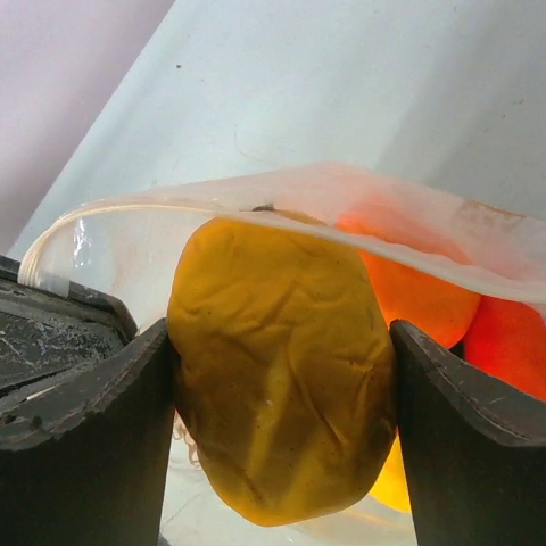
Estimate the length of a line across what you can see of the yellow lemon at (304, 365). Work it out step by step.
Physical size ≈ 5.5 cm
Opposite edges: (176, 380), (393, 355)
Size in pixels = √((393 - 176)² + (380 - 355)²) = 218 px
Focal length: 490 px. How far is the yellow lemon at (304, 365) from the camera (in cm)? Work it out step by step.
Distance from the camera = focal length × physical size / size in pixels = 490 × 5.5 / 218 = 12.4 cm
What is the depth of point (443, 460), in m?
0.097
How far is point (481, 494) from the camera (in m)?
0.078
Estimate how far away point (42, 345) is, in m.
0.124
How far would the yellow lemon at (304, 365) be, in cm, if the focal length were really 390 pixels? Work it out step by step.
Distance from the camera = focal length × physical size / size in pixels = 390 × 5.5 / 218 = 9.8 cm
